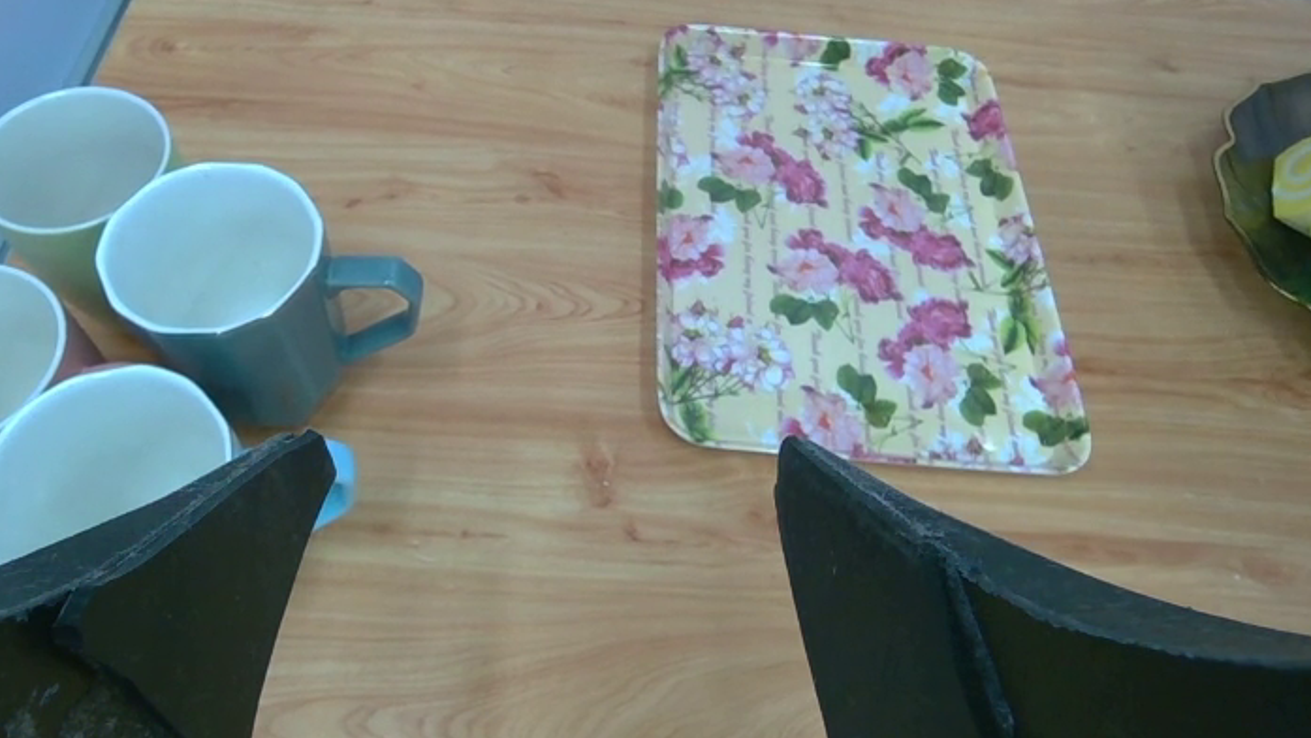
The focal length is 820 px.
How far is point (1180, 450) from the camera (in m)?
0.409
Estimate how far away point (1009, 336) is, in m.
0.435
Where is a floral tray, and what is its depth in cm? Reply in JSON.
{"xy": [858, 320], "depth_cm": 43.3}
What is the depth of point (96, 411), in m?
0.286
